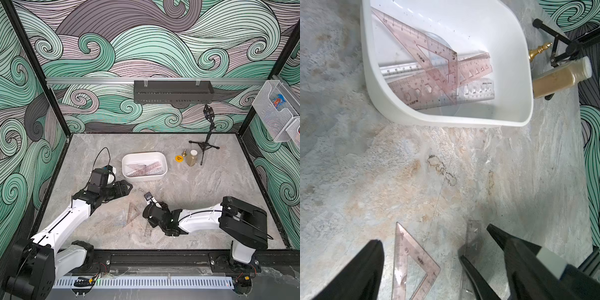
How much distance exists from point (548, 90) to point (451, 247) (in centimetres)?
36.1

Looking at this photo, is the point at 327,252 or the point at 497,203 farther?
the point at 497,203

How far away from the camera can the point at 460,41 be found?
10.56 inches

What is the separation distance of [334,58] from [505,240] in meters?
0.296

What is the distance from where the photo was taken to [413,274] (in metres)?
0.191

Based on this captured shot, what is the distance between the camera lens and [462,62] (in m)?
0.263

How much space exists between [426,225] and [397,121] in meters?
0.123

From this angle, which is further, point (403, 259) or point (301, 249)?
point (403, 259)

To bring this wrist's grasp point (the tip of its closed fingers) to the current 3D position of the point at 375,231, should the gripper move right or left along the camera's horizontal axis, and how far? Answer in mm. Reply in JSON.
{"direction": "left", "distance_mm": 74}

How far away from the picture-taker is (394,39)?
20.1cm

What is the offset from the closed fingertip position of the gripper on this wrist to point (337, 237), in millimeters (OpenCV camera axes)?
(-100, 24, 55)

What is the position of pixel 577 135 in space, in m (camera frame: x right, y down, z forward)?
(0.438, -0.046, 0.593)

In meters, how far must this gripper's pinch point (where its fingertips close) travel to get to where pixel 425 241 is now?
0.125

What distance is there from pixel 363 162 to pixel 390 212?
5.8 centimetres

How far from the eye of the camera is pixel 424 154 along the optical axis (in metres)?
0.214

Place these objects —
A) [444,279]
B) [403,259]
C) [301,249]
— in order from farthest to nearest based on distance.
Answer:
[444,279]
[403,259]
[301,249]

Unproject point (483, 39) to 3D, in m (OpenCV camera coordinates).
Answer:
(0.056, -0.173, 0.288)

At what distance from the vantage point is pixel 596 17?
591mm

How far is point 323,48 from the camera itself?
0.157 metres

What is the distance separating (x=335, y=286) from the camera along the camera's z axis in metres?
0.061

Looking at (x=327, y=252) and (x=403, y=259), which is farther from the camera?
(x=403, y=259)

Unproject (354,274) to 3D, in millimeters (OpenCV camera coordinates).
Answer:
(-39, 48, 67)

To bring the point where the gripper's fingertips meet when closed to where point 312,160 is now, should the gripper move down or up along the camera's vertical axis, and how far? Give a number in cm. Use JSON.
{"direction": "up", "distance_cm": 4.4}

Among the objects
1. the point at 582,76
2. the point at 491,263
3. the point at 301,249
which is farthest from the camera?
the point at 582,76

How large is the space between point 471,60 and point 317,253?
296 mm

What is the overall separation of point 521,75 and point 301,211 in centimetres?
32.1

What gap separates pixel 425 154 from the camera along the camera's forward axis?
0.705 feet
